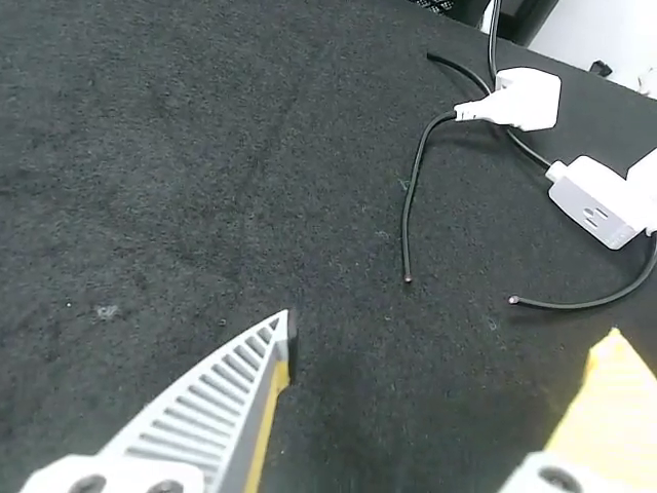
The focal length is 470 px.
Tell me if the surface at <138, 399> is farther away than the corded plug near <519, 98>. No
Tell me if the surface at <432, 199> is farther away than the surface at <368, 473>. Yes
Tell me if the surface at <331, 20> is farther away than the two-slot socket near <592, 206>. Yes
Camera-to-surface at <97, 103> range? (in cm) Just the number. 23.0
How far off is the surface at <633, 341> from whoever took this picture? (in cm) Just the number. 23.0
How far does the camera sit from the surface at <440, 299>? (in cm) Just the number. 21.5
Tell me the distance between the surface at <633, 341> and the two-slot socket near <592, 206>. (in cm) Just the number. 7.1
